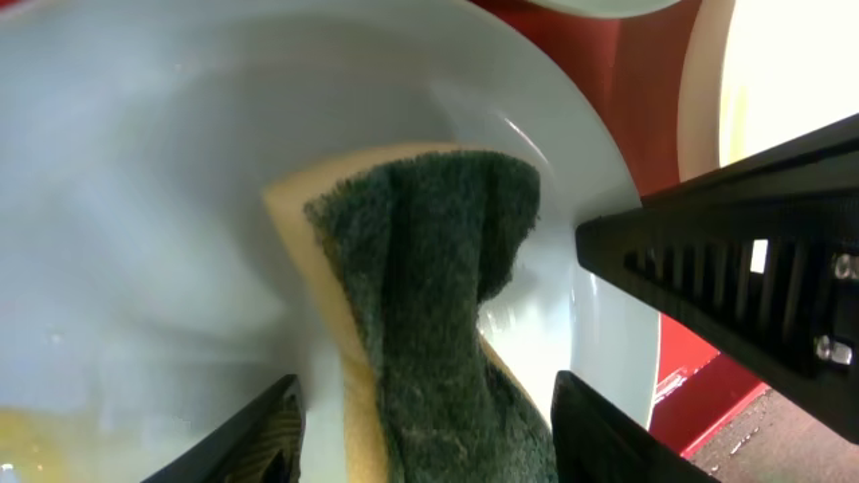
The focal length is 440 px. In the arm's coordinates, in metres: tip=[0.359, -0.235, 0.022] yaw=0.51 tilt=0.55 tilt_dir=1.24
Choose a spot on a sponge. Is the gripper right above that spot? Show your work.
Sponge: pixel (404, 220)
Where the gripper would land: (427, 397)
Gap right in the image ~ -0.008 m
Gap up in the image ~ 0.039 m
Image right, in the arm's axes = (cos(yaw), sin(yaw)) = (cos(0.51), sin(0.51)) = (0.873, 0.488)
Image up, in the arm's axes = (-sin(yaw), cos(yaw)) = (-0.488, 0.873)
Move = gap right * image right + gap up * image up = -0.008 * (0.873, 0.488) + 0.039 * (-0.488, 0.873) = (-0.026, 0.030) m
New position = tip + move = (0.359, -0.235) + (-0.026, 0.030) = (0.333, -0.205) m
Distance to move = sqrt((-0.026)**2 + 0.030**2) = 0.040 m
Lined up (within 0.02 m)? 0.040 >= 0.02, so no
